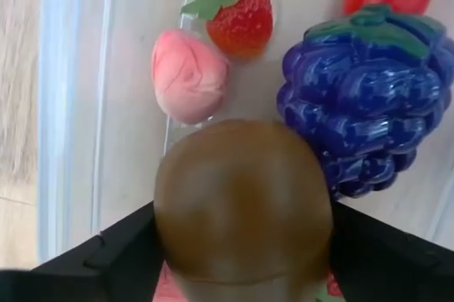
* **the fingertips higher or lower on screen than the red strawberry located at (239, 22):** lower
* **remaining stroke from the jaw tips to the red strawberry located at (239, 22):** 0.9 cm
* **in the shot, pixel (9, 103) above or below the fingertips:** above
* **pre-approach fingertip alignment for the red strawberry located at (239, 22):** left 0.3 cm, up 6.6 cm
